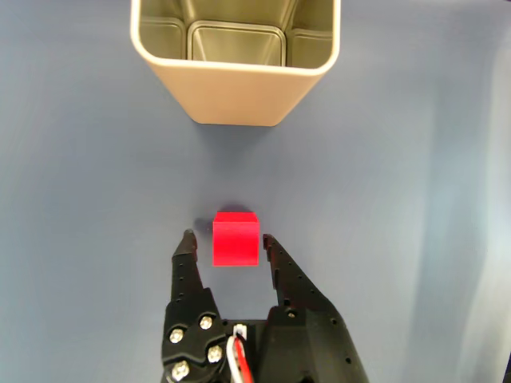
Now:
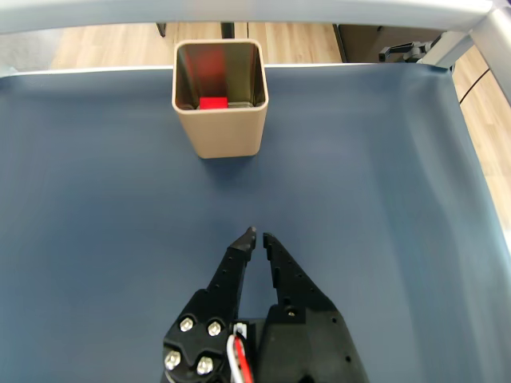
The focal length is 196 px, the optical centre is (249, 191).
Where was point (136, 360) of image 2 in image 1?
[125, 308]
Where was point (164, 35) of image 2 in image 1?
out of view
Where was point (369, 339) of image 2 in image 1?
[366, 309]
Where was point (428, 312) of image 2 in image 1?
[433, 291]
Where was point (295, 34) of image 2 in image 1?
out of view
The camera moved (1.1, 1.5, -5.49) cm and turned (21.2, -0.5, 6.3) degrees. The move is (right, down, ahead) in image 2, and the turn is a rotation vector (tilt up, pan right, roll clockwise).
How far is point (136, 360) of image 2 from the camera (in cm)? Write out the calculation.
In image 1: (125, 308)
Lens distortion: small
Without the rotation = (125, 308) rotated by (-21.2, 0.5, -6.3) degrees = (101, 462)
Parallax in y = 462 - 360 = 102 px
Pixels from centre = 462 - 191 = 271 px
Depth = (focal length * move down - pixels from centre * move ahead) / parallax = (196 * 1.5 - 271 * (-5.49)) / 102 = (294 - (-1487.79)) / 102 = 1781.79 / 102 = 17.5 cm
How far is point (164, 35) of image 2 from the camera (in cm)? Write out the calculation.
In image 1: out of view, so can't triangulate
Depth by eye: about 116.4 cm
